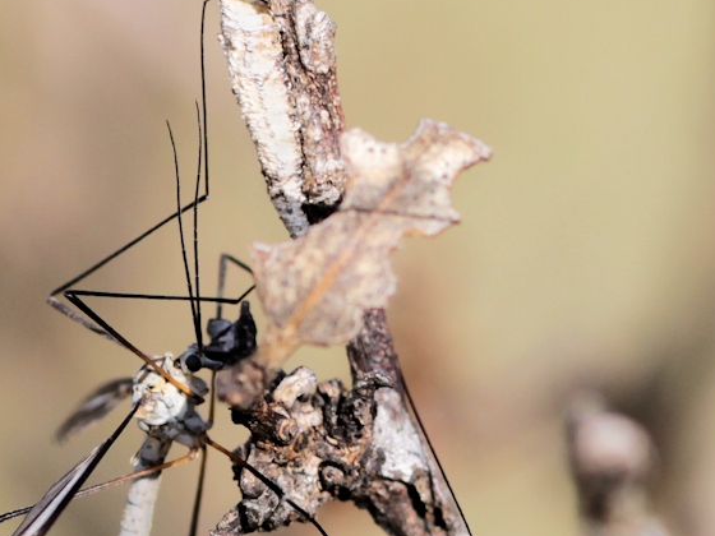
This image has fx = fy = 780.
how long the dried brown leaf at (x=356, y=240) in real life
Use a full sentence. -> Along its longest axis, the dried brown leaf at (x=356, y=240) measures 0.7 inches.
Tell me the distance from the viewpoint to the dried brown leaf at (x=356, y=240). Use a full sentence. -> The distance between the lens and the dried brown leaf at (x=356, y=240) is 1.5 inches.
